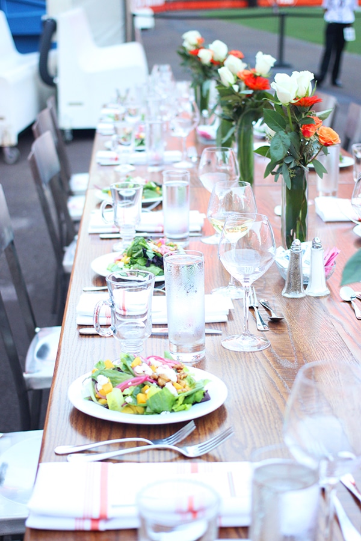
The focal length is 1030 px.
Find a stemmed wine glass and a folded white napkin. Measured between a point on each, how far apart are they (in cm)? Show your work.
Stemmed wine glass: at (246, 266), depth ≈ 155.2 cm
Folded white napkin: at (121, 489), depth ≈ 120.1 cm
Offset in the image plane ≈ 30.9 cm
Depth offset = 155.2 − 120.1 = 35.1 cm
Straight-line distance = √(offset in the image plane² + depth offset²) = √(30.9² + 35.1²) = 46.8 cm
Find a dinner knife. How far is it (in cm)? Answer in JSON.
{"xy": [153, 330], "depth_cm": 163.4}
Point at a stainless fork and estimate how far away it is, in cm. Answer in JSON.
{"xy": [182, 451], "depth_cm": 128.3}
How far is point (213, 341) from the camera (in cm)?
159.1
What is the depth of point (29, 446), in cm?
179.5
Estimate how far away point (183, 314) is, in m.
1.515
